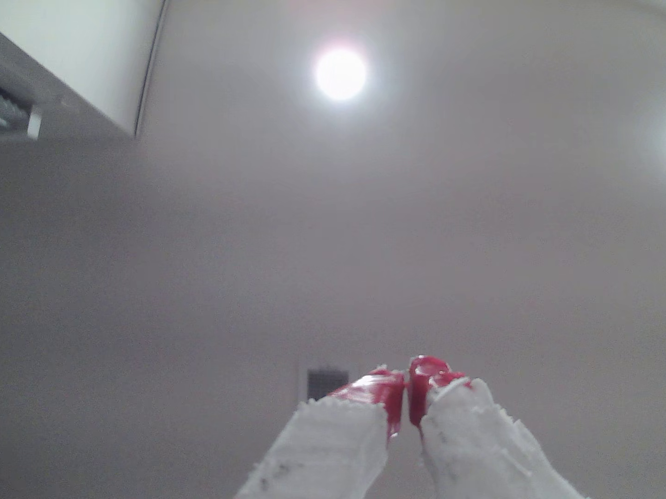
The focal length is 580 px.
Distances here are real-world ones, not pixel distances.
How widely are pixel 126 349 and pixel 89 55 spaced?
1.159 feet

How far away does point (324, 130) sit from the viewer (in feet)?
2.212

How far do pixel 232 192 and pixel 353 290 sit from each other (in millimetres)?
183

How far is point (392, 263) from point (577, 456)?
0.350 metres

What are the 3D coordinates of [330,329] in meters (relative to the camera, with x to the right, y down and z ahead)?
(-0.003, 0.091, 0.649)

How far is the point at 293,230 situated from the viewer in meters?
0.661

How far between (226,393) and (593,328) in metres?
0.456

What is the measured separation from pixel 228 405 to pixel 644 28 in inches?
31.63

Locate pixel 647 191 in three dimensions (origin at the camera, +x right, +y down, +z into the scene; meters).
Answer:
(0.427, -0.083, 0.670)

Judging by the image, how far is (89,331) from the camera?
2.113 ft

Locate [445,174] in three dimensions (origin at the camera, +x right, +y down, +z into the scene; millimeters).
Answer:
(134, -90, 669)

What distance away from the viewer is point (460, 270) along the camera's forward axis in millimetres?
657

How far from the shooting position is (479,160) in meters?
0.671

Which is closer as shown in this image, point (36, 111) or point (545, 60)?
point (36, 111)

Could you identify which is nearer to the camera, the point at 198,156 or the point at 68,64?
the point at 68,64

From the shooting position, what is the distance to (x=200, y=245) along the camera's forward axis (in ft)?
2.161

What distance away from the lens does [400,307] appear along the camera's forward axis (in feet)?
2.139

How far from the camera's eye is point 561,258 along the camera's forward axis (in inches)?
25.95

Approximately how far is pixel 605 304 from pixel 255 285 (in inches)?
17.14

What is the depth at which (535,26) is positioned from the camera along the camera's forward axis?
0.692 meters
